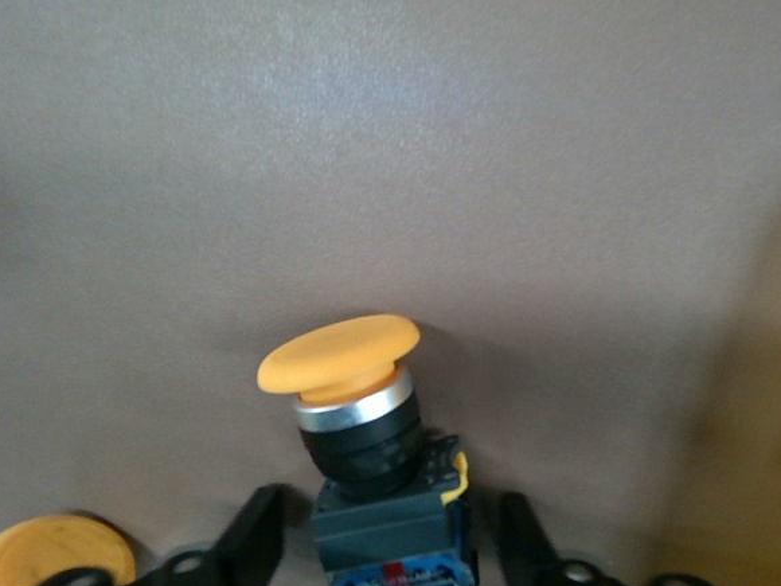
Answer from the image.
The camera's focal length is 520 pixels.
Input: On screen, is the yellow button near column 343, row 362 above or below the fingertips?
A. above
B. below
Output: A. above
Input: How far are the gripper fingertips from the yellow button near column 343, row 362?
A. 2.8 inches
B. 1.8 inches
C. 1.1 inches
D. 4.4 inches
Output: A. 2.8 inches
